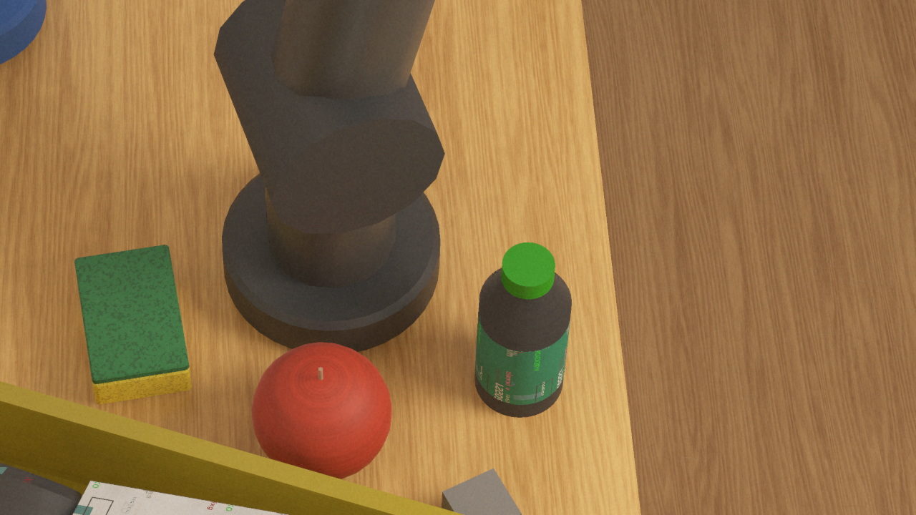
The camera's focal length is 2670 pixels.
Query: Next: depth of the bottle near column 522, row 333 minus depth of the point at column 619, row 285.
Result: -2.9 feet.
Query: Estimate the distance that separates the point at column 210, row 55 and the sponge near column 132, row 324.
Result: 0.8 feet.
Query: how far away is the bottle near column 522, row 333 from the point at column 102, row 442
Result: 0.8 feet.
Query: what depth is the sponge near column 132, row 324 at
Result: 5.2 feet.
